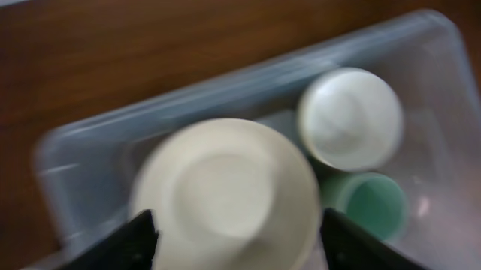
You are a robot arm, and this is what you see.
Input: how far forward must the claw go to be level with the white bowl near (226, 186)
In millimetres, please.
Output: 184
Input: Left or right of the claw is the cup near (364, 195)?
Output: right
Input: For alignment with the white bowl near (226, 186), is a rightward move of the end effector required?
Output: no
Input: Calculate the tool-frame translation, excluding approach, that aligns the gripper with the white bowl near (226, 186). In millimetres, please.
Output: 19 to the left / 126 down
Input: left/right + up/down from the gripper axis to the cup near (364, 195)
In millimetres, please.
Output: 155 to the right / 129 down
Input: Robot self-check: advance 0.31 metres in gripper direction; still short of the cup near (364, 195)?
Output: no
